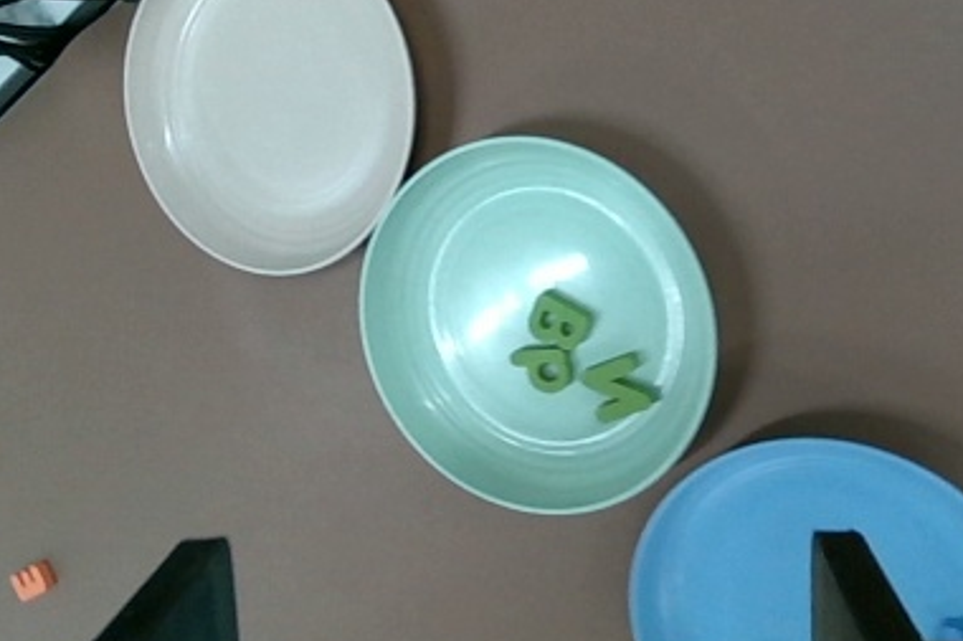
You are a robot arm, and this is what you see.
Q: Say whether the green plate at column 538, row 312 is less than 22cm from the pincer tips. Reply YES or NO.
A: NO
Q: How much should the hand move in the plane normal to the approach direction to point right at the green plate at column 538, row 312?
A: 1.3cm to the left and 4.4cm down
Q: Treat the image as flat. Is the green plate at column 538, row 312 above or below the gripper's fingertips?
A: above
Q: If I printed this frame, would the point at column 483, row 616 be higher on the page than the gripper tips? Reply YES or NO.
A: NO
